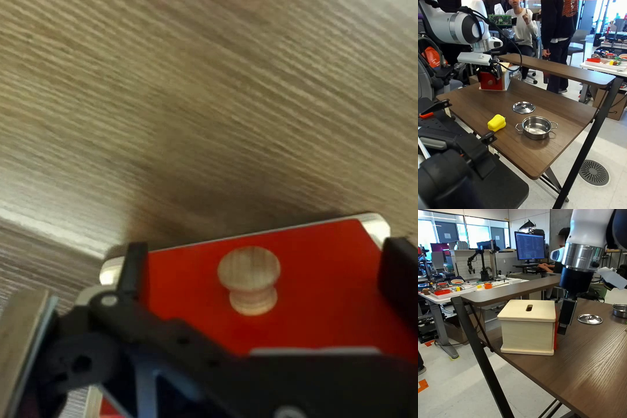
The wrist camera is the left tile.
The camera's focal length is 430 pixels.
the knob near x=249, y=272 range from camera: 17 centimetres
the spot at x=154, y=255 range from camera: 21 centimetres
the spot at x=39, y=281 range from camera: 23 centimetres
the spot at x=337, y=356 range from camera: 10 centimetres
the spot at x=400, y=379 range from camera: 9 centimetres
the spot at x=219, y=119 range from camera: 19 centimetres
